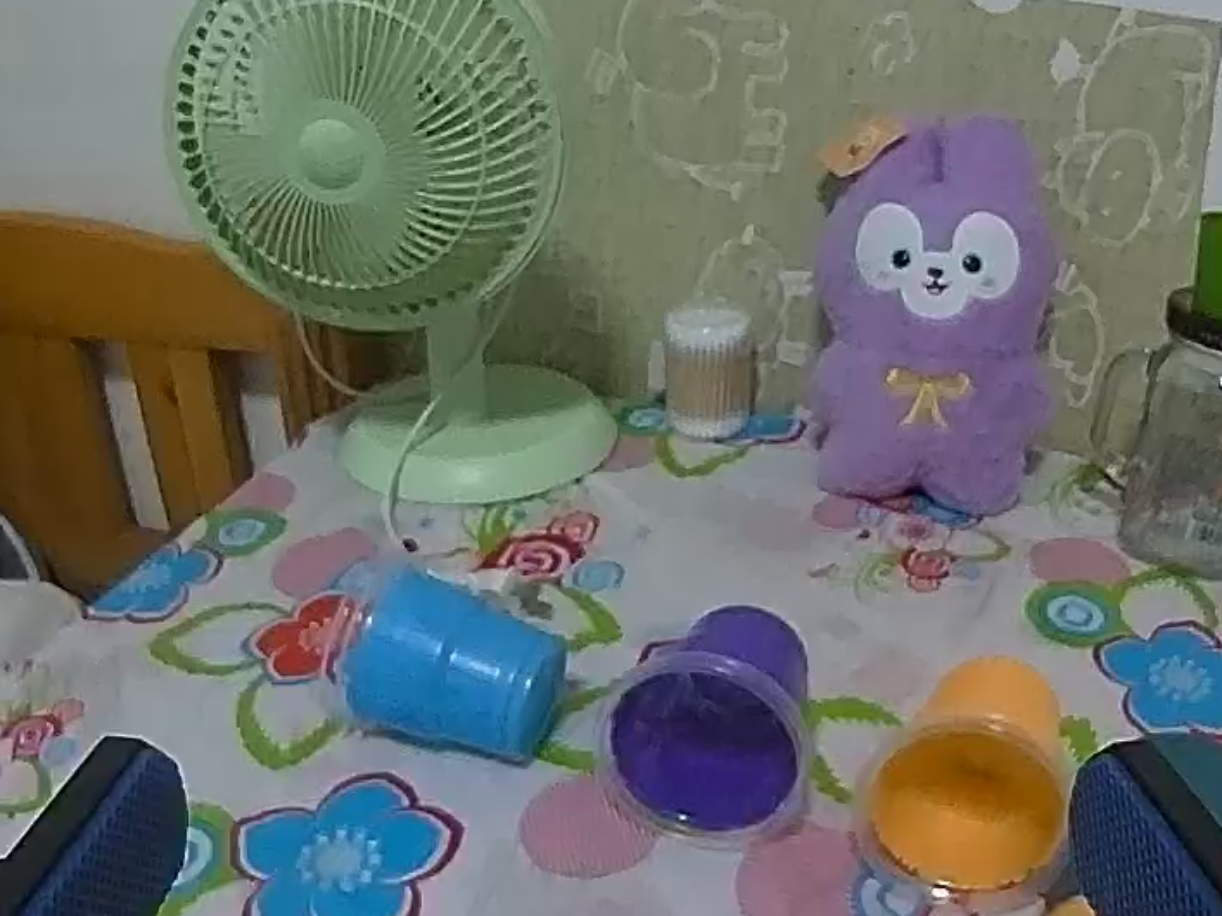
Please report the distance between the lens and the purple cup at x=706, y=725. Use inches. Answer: 16.0 inches
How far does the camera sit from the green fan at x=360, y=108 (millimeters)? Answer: 478 millimeters
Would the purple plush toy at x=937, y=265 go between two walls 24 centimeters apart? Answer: yes
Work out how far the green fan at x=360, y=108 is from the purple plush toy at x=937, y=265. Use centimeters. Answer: 31.4 centimeters
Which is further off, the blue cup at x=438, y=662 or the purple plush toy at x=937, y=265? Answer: the purple plush toy
